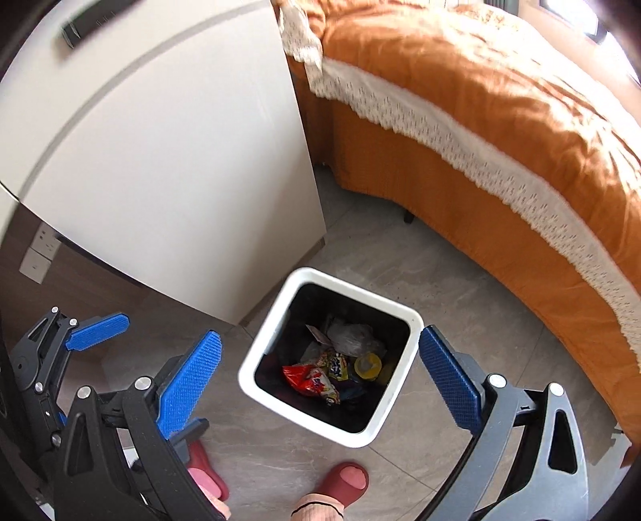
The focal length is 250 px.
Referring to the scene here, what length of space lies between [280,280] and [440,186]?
421 mm

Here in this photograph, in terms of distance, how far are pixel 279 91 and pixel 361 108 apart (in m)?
0.18

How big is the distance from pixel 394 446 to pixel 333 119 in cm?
77.1

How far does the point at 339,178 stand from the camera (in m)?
0.61

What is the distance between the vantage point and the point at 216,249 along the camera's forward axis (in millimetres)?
363

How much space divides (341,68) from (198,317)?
73.3cm

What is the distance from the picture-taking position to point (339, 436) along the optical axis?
0.26 metres

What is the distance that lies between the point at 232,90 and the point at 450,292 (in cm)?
66.3

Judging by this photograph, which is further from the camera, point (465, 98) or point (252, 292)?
point (252, 292)

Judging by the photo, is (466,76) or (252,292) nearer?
(466,76)

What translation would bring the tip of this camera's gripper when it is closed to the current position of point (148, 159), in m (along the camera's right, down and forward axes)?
(-0.179, -0.144, 0.062)

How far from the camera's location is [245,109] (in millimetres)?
242

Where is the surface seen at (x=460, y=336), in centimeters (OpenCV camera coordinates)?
(37.3, 19.4, 55.3)

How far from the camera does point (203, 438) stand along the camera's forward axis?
0.52 m

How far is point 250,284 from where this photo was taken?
0.51 metres

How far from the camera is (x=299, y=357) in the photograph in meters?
0.54

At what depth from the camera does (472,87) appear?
0.23 m

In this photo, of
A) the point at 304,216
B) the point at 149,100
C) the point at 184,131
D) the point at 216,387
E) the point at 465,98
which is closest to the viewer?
the point at 149,100

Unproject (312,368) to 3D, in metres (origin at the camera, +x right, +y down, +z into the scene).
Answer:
(-0.014, 0.205, 0.448)

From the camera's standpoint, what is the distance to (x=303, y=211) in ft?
1.59

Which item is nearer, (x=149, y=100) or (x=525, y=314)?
(x=149, y=100)

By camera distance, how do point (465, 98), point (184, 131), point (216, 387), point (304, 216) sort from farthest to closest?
point (216, 387), point (304, 216), point (465, 98), point (184, 131)

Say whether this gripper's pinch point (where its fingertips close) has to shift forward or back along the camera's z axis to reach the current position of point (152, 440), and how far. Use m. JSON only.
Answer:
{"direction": "back", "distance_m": 0.091}

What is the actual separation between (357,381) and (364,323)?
0.14 m

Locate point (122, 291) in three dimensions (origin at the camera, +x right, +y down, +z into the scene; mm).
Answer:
(-792, 116, 749)

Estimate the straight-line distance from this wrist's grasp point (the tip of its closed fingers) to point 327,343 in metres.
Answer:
0.39

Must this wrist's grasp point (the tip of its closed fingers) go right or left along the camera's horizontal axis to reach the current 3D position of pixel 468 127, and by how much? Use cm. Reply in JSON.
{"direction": "right", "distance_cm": 21.3}
